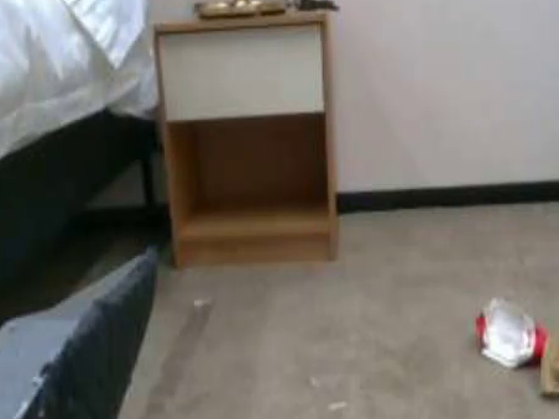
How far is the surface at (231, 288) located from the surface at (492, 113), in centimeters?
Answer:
~84.5 cm.
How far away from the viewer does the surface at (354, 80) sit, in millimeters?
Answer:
~1724 mm.
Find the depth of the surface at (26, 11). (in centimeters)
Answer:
~96.1 cm.
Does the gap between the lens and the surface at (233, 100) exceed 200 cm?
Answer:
No.
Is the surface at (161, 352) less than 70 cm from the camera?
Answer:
No.
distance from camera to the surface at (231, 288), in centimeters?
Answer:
~139.5 cm.
